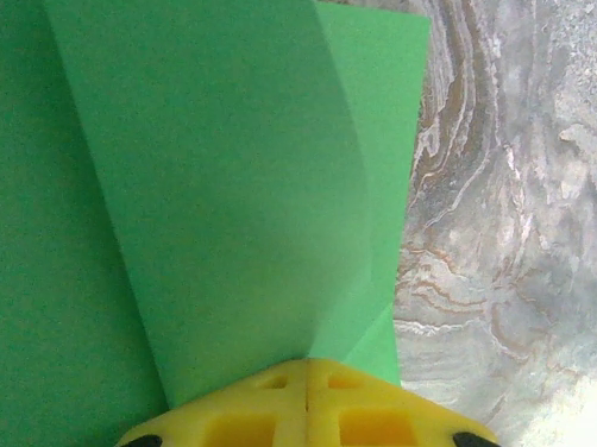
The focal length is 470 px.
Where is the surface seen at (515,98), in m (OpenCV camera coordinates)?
(0.059, -0.034, 0.126)

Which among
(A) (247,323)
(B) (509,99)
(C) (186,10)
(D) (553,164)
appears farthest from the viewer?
(D) (553,164)

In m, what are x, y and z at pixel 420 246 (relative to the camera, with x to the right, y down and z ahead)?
(0.029, 0.006, 0.113)

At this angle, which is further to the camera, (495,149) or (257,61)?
(495,149)

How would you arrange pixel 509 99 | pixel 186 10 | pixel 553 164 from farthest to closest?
pixel 553 164
pixel 509 99
pixel 186 10

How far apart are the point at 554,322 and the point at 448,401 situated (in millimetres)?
81

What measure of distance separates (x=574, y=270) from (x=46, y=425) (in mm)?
202

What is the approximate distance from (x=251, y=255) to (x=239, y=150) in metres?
0.02

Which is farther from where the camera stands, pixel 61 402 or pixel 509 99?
pixel 509 99

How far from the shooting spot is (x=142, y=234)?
62 millimetres

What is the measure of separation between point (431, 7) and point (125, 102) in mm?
68

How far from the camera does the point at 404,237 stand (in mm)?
107

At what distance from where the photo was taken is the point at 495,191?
13.2 centimetres

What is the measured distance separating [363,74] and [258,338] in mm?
50

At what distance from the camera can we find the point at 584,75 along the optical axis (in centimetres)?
15.3

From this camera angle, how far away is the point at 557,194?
0.16 m

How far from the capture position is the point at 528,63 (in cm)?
12.6

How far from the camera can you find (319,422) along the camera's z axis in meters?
0.07

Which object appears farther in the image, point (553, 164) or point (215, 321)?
point (553, 164)

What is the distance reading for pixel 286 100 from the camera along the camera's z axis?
71 mm

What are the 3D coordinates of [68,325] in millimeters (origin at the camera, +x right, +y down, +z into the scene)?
(-30, 13, 60)

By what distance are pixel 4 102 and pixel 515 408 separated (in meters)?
0.20

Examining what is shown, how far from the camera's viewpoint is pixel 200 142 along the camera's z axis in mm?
63
